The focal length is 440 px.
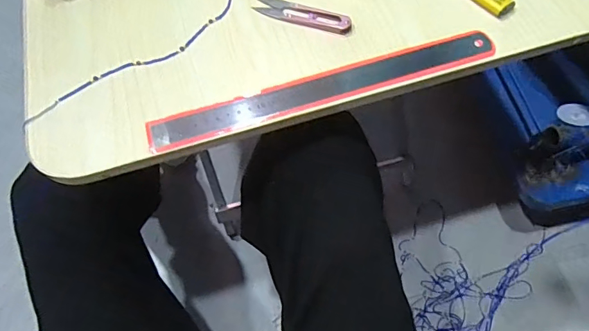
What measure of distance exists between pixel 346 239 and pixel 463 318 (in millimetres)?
456

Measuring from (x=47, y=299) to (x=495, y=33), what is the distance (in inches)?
20.97

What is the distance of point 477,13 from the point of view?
43.6 centimetres

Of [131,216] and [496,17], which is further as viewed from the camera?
[131,216]

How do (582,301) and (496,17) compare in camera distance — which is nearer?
(496,17)

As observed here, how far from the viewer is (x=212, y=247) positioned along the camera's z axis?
2.830 feet

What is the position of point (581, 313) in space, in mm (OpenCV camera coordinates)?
(498, 256, 754)

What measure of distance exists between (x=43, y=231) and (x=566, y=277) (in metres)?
0.83

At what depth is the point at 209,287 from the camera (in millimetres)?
839

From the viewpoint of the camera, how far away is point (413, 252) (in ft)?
2.71

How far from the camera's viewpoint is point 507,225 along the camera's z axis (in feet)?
2.74

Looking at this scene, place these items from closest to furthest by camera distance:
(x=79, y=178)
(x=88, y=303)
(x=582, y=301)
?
(x=79, y=178) → (x=88, y=303) → (x=582, y=301)

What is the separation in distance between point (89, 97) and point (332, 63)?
23.0 centimetres

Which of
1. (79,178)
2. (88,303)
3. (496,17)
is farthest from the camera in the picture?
(88,303)

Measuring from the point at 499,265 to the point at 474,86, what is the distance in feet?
1.08

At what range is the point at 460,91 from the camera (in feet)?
2.68

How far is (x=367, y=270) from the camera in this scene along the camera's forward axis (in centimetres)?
43.3

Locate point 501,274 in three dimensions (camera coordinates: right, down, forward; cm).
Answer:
(37.9, 20.0, 79.8)

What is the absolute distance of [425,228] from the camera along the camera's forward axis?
2.775 feet

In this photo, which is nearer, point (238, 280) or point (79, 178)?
point (79, 178)

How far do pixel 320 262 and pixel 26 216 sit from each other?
1.069 feet

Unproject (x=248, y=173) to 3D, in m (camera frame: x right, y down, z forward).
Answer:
(-0.054, 0.010, 0.521)

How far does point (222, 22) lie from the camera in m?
0.46
